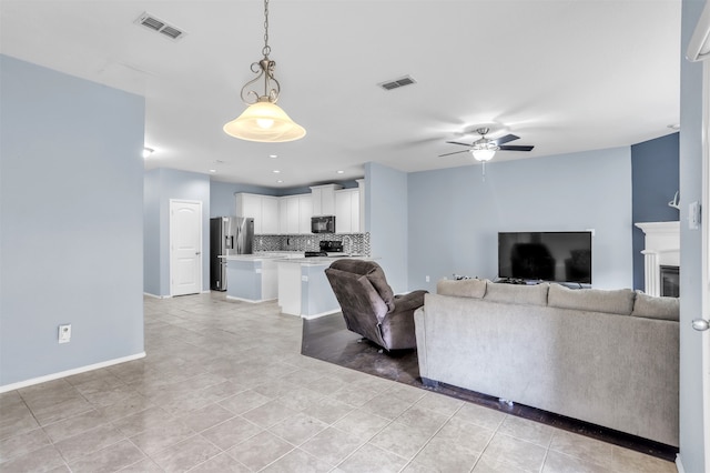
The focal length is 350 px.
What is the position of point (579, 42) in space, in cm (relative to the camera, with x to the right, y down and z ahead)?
(166, -143, 257)

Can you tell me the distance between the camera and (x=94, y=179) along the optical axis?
3.26m

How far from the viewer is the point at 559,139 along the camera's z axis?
5047 mm

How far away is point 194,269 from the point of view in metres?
7.64

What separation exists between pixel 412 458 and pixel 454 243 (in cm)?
546

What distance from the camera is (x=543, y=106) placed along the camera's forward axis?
3773 mm

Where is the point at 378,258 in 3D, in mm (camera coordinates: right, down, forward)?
(441, 400, 6445)

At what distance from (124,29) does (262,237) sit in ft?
24.6

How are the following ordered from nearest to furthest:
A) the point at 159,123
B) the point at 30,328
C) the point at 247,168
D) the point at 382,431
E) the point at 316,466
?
the point at 316,466
the point at 382,431
the point at 30,328
the point at 159,123
the point at 247,168

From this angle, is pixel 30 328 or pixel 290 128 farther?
pixel 30 328

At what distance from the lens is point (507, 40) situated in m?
2.54

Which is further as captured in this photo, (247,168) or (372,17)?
(247,168)

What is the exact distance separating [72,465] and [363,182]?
20.0 ft

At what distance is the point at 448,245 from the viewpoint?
7.11 m

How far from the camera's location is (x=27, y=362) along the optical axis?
2891mm

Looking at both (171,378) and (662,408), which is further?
(171,378)

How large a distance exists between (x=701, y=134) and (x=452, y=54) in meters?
1.77

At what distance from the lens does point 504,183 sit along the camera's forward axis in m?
6.52

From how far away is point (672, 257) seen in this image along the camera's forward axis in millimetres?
4715

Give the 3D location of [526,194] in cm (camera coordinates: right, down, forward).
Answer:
(309, -75, 629)

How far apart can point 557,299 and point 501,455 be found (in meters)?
1.08

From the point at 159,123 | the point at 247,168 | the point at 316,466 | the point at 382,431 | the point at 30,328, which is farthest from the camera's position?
the point at 247,168

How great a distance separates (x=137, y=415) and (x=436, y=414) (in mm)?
2106
